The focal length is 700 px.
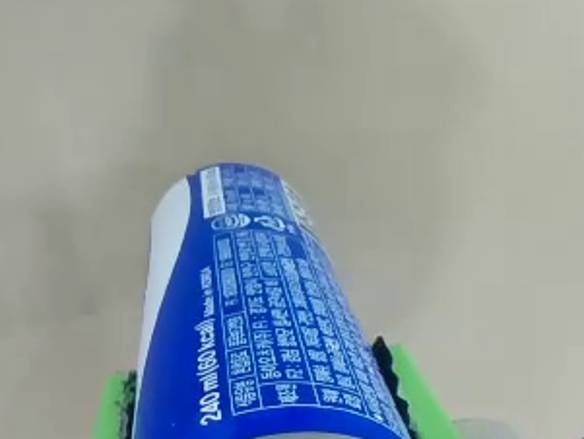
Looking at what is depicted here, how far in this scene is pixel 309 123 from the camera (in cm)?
24.2

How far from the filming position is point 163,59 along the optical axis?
0.227 m

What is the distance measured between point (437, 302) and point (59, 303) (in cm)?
14.7

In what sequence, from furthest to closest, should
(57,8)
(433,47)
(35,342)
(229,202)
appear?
1. (35,342)
2. (433,47)
3. (57,8)
4. (229,202)

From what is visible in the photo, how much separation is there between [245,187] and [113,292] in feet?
0.298

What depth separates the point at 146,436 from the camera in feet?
0.339

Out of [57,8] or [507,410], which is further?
[507,410]

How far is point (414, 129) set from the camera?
24.7 centimetres

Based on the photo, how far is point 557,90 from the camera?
0.249 meters

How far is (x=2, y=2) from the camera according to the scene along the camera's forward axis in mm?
211

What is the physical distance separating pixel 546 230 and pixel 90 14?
0.190 meters

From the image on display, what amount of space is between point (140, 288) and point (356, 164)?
9.1 centimetres

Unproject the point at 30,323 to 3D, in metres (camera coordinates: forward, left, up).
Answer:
(0.255, 0.100, -0.040)

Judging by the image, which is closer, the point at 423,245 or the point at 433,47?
the point at 433,47

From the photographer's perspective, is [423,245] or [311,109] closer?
[311,109]

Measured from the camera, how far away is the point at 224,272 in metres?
0.140

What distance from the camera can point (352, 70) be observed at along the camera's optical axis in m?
0.236

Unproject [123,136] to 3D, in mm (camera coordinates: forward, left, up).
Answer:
(234, 57, 28)

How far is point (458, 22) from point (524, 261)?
10.0 centimetres

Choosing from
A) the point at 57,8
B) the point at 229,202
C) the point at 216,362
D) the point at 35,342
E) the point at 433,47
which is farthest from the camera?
the point at 35,342

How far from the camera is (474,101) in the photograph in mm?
246

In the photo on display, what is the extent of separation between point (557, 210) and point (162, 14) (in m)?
0.168

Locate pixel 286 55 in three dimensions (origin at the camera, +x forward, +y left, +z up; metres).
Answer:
(0.231, 0.001, 0.055)
